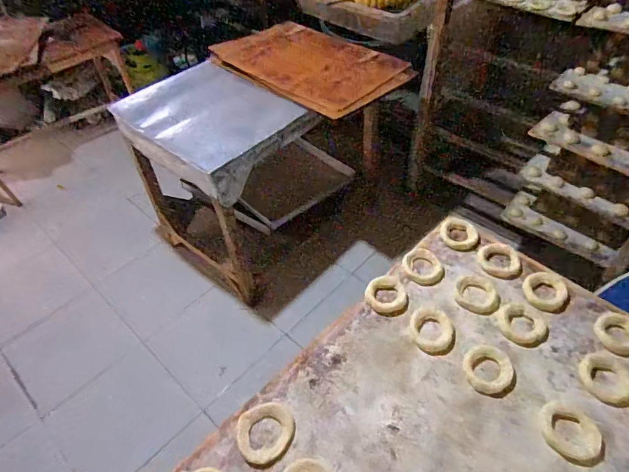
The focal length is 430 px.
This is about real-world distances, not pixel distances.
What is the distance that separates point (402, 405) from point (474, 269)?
9.90 inches

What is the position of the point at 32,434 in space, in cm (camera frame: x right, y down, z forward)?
(-102.0, 71.8, 157.1)

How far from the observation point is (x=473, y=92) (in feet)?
5.989

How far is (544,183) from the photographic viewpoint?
170.2 cm

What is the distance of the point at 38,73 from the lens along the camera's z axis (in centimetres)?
236.4

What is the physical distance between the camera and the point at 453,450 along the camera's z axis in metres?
0.490

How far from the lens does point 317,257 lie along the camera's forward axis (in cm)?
195.8

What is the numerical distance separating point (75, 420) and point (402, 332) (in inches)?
60.04

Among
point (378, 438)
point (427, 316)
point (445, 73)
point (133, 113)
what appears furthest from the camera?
point (445, 73)

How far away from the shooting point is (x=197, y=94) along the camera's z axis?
158.7 centimetres

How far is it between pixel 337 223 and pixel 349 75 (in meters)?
0.696

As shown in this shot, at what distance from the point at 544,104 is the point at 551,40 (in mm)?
230

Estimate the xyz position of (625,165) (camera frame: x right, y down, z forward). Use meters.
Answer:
(0.990, -0.223, 1.340)

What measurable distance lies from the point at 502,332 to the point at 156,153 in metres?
1.244

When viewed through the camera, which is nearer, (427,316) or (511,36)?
(427,316)

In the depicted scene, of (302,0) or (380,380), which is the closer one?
(380,380)

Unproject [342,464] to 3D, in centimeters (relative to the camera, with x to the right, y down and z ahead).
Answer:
(3.2, 26.0, 48.6)

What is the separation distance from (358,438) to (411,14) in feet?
5.272

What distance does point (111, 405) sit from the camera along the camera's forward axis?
5.406ft

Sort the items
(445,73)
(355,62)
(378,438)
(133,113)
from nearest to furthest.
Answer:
(378,438), (133,113), (355,62), (445,73)

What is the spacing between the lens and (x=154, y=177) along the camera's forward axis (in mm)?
1859

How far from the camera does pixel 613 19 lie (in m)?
1.196

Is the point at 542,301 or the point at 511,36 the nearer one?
the point at 542,301
